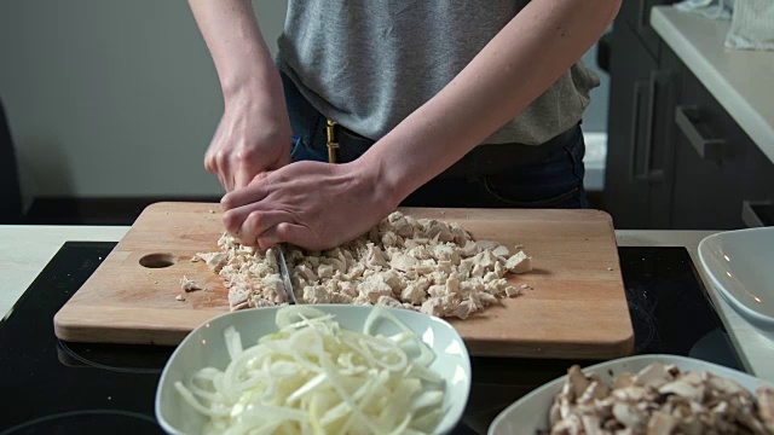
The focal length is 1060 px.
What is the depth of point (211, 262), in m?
1.220
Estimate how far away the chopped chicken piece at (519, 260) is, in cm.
119.7
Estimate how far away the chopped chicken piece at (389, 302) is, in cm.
109.9
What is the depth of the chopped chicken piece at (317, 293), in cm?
111.3
